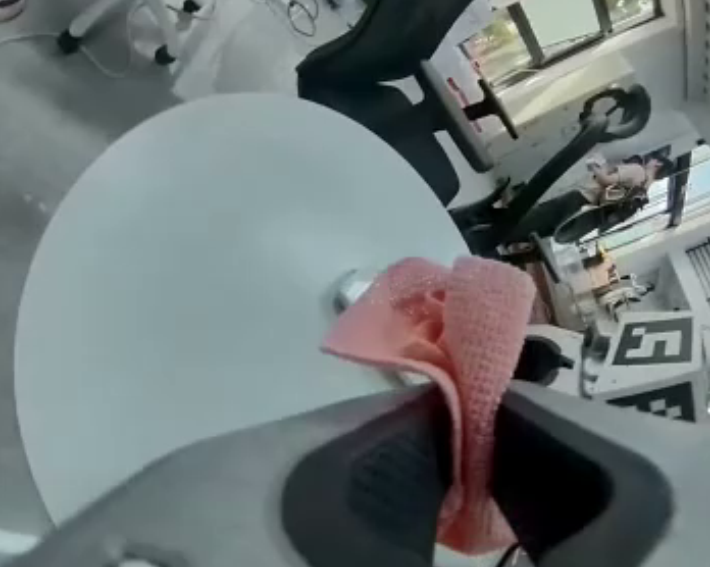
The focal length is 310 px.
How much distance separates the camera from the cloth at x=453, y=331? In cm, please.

9.7 centimeters, roughly.

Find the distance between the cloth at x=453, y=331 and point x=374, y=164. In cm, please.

Just about 28.5 centimeters.

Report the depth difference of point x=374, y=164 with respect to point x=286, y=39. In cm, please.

Approximately -98.1 centimeters.

